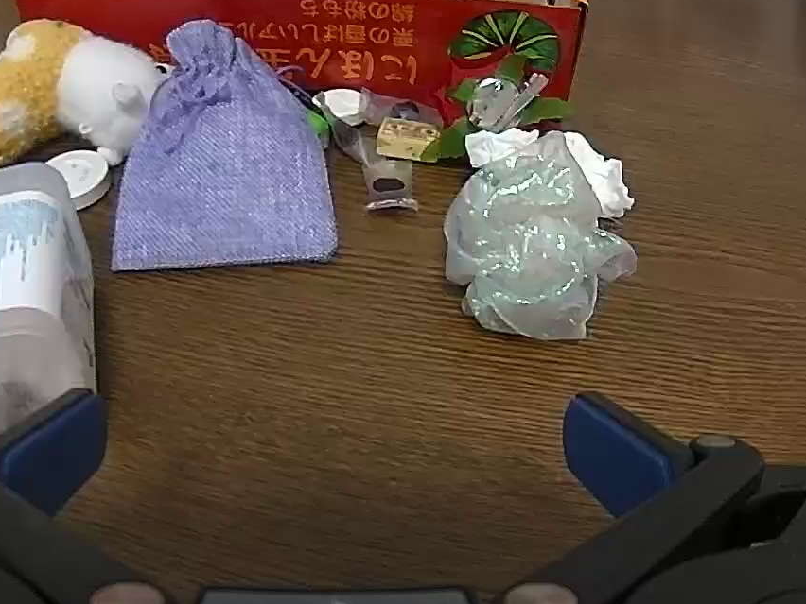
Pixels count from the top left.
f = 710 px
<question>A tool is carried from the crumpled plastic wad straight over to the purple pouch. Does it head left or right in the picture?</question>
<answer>left</answer>
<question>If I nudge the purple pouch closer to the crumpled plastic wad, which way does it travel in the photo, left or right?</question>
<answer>right</answer>
